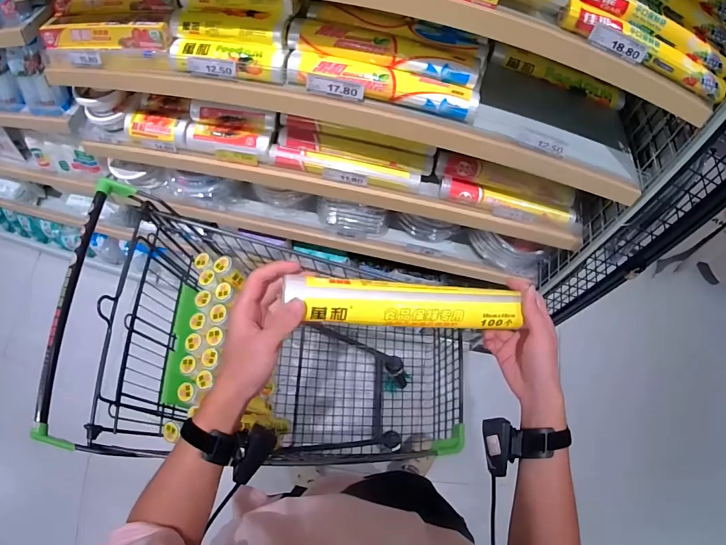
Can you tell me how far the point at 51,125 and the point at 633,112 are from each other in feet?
4.521

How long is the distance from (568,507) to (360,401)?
785mm

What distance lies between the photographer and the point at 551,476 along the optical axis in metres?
0.398

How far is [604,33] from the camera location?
42.9 centimetres

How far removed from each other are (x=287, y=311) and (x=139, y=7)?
0.622 meters

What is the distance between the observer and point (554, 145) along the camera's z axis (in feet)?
2.038

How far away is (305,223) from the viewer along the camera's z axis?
1.074m

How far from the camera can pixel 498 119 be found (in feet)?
2.054

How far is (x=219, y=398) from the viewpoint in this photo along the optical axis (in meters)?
0.404

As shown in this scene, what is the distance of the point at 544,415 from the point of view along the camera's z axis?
434mm

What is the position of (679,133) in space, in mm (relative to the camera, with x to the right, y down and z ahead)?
(593, -255, 598)

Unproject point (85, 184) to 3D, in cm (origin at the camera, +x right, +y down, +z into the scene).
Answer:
(-87.4, -26.3, 110.1)

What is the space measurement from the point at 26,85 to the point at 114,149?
0.997 feet

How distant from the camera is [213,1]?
1.796 feet

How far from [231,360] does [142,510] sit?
7.86 inches

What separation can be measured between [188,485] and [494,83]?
2.915ft

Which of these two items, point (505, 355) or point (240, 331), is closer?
point (240, 331)

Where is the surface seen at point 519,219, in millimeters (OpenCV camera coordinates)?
(337, -112, 862)

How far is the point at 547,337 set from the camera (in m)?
0.450
